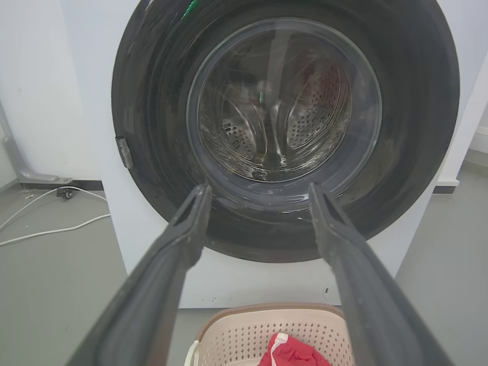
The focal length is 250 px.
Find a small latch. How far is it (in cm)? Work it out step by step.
Location: (125, 153)
Endpoints: (120, 138), (130, 169)
Apparent span = sqrt((130 - 120)**2 + (169 - 138)**2) = 33 px
Real span ~ 4.7 cm
Depth = focal length * real span / apparent span = 250 * 4.7 / 33 = 35.6 cm
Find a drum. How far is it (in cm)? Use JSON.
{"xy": [308, 117], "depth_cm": 45.0}
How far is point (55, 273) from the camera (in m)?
0.699
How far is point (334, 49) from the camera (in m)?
0.352
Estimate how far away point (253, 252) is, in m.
0.454
